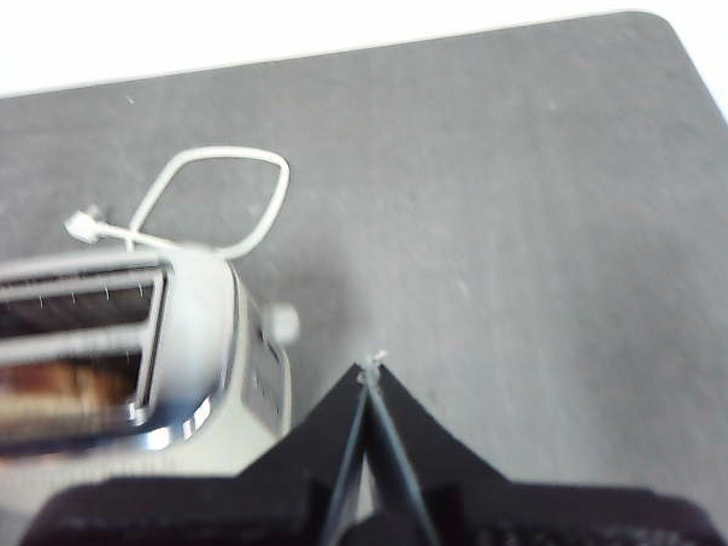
range to the point at <275, 393> ... 435 mm
the point at <251, 236> vs the point at <144, 441> depth delta ... 296 mm
foreground pick, the point at <664, 223> vs the point at <259, 12> ... The point at <664, 223>
depth order the point at <46, 286> vs the point at <297, 116> - farther ... The point at <297, 116>
Distance (the point at <259, 12>, the point at <144, 441>) ... 608 mm
